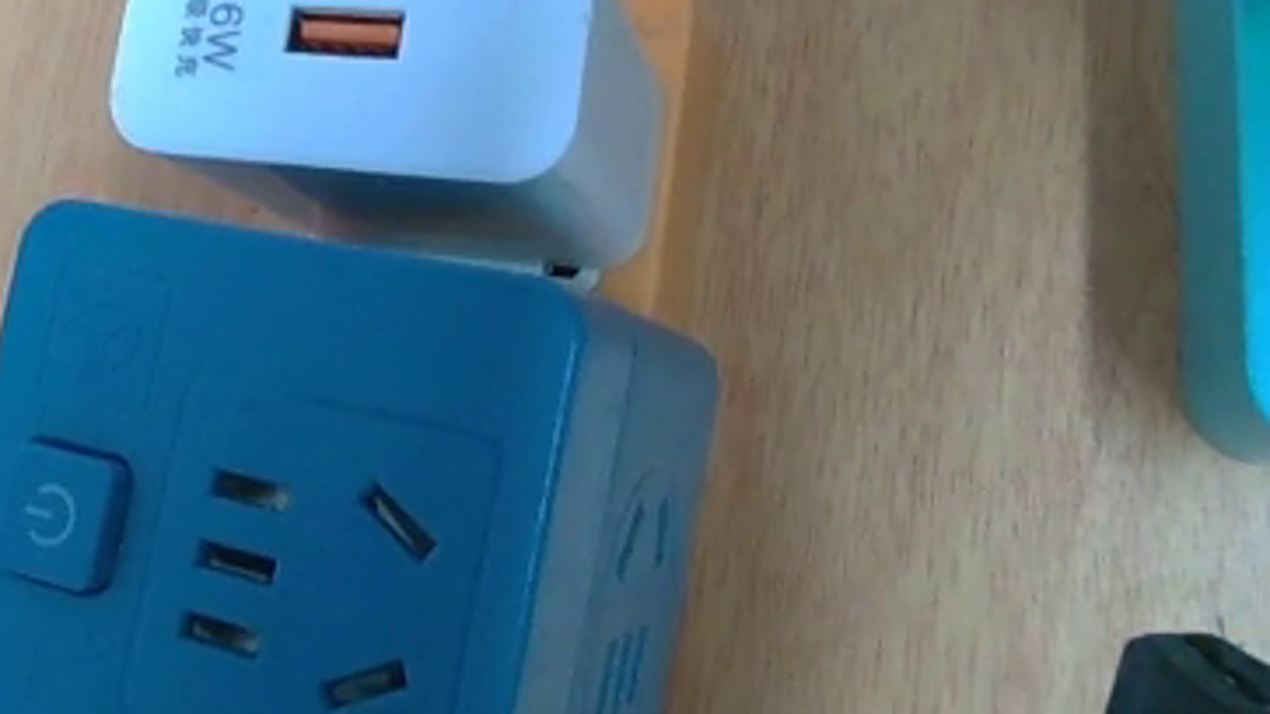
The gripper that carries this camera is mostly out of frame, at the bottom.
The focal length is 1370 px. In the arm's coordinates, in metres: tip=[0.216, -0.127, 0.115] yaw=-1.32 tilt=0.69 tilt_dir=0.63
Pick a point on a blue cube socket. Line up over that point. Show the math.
Blue cube socket: pixel (306, 631)
Spot straight below the gripper: (524, 674)
Offset right in the picture ≈ -0.019 m
Offset up in the picture ≈ 0.002 m
Picture right, in the arm's axes = (cos(yaw), sin(yaw)) = (cos(-1.32), sin(-1.32)) = (0.248, -0.969)
Picture up, in the arm's axes = (-sin(yaw), cos(yaw)) = (0.969, 0.248)
Move = offset right * picture right + offset up * picture up = -0.019 * (0.248, -0.969) + 0.002 * (0.969, 0.248) = (-0.003, 0.019) m
Goal = tip + move = (0.216, -0.127) + (-0.003, 0.019) = (0.213, -0.108) m
Distance to move = sqrt((-0.003)^2 + 0.019^2) = 0.019 m
Lined up already (within 0.02 m)? 0.019 < 0.02, so yes
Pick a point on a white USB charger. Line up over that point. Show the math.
White USB charger: pixel (400, 71)
Spot straight below the gripper: (524, 674)
Offset right in the picture ≈ -0.015 m
Offset up in the picture ≈ 0.054 m
Picture right, in the arm's axes = (cos(yaw), sin(yaw)) = (cos(-1.32), sin(-1.32)) = (0.248, -0.969)
Picture up, in the arm's axes = (-sin(yaw), cos(yaw)) = (0.969, 0.248)
Move = offset right * picture right + offset up * picture up = -0.015 * (0.248, -0.969) + 0.054 * (0.969, 0.248) = (0.049, 0.028) m
Goal = tip + move = (0.216, -0.127) + (0.049, 0.028) = (0.265, -0.099) m
Distance to move = sqrt(0.049^2 + 0.028^2) = 0.056 m
Lined up already (within 0.02 m)? 0.056 >= 0.02, so no
